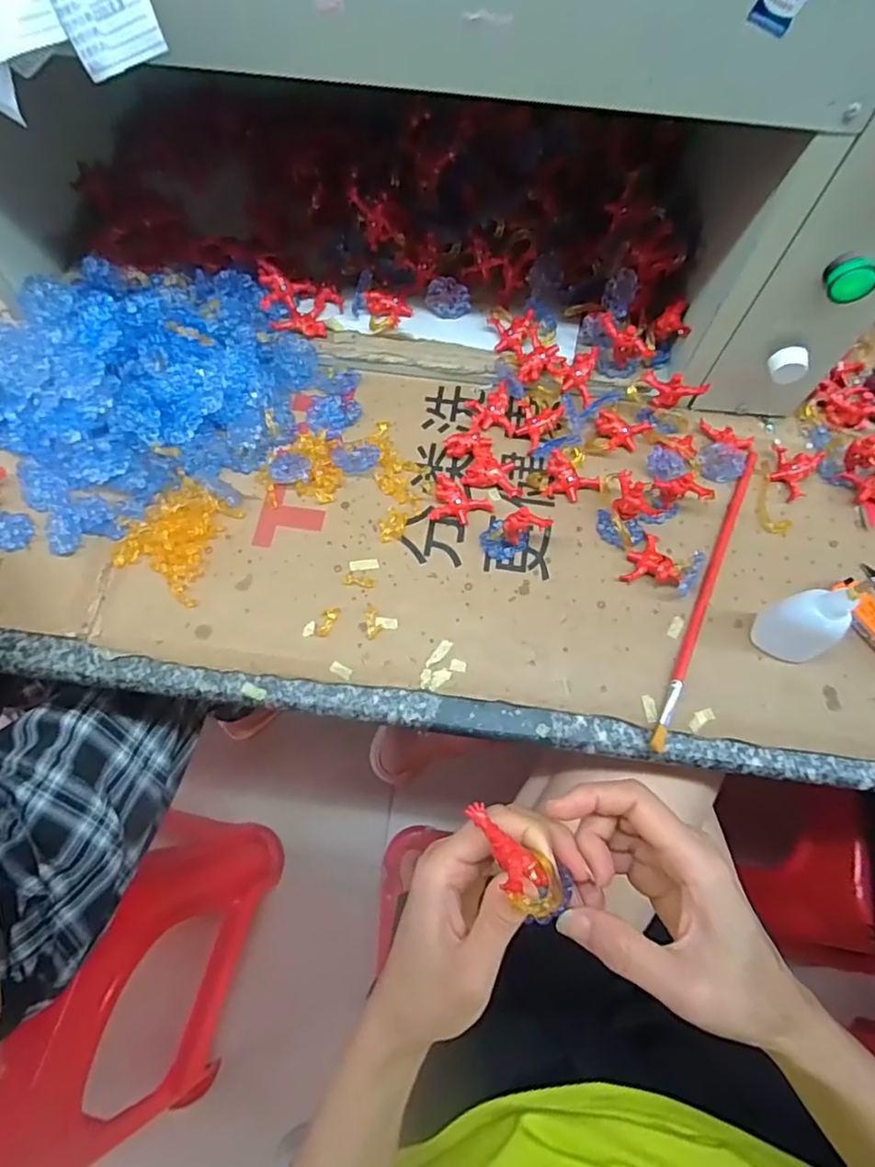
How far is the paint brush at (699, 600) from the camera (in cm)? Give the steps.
Opposite edges: (752, 447), (654, 751)
Real size parallel to the image plane: about 23.3 cm
Size in the image = sqrt((752 - 654)^2 + (751 - 447)^2) = 319 px
Focal length: about 580 px
Distance = focal length * real size / size in the image = 580 * 23.3 / 319 = 42.4 cm
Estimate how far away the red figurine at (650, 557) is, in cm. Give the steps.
Opposite edges: (619, 576), (680, 576)
Real size parallel to the image plane: about 4.6 cm
Size in the image = 680 - 619 = 61 px
Distance = focal length * real size / size in the image = 580 * 4.6 / 61 = 43.7 cm
